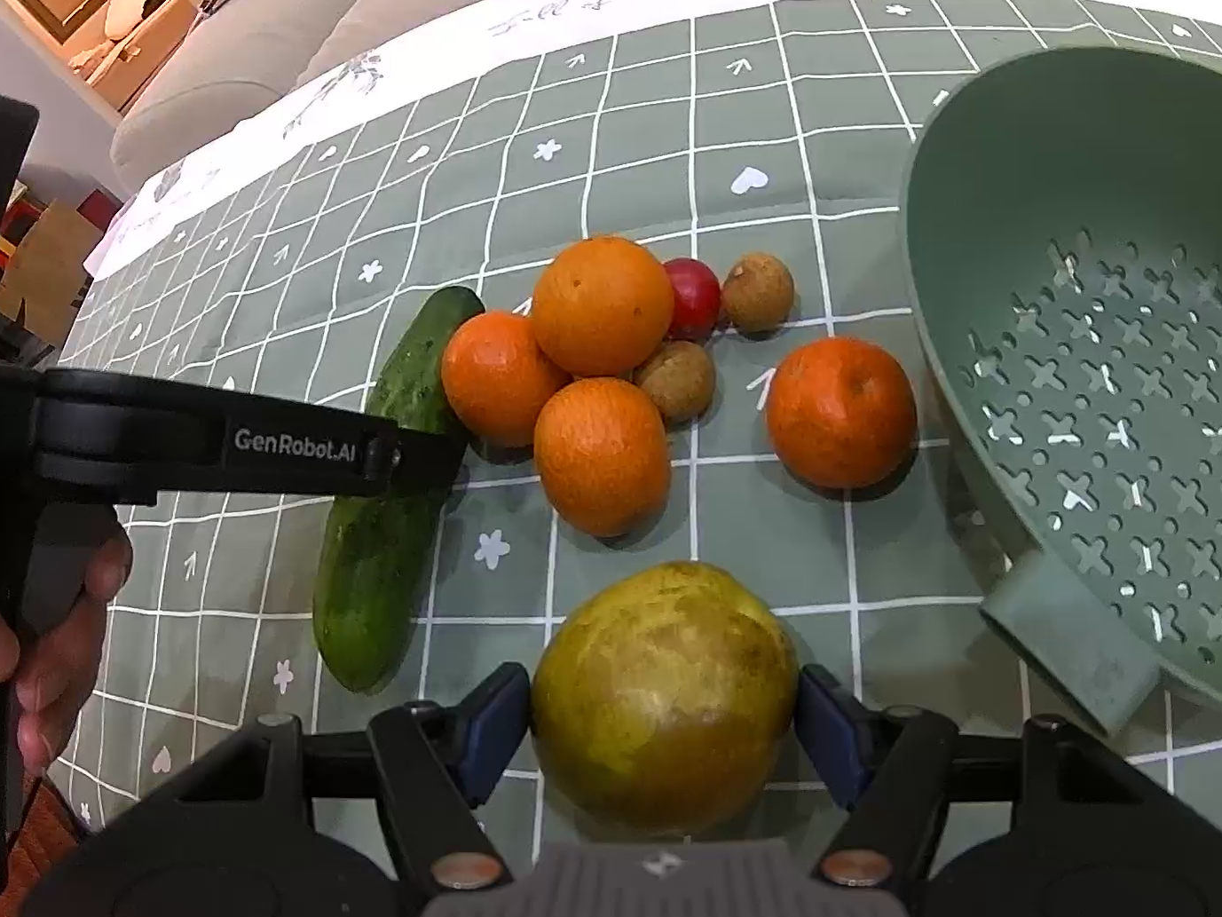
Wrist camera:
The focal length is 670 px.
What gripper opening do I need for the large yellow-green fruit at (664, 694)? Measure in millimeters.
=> around 51 mm
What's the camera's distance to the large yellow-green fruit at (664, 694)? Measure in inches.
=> around 4.7 in
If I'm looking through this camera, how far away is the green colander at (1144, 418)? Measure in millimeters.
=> around 172 mm
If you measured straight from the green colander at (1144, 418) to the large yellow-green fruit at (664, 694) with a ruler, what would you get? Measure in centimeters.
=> around 17.7 cm
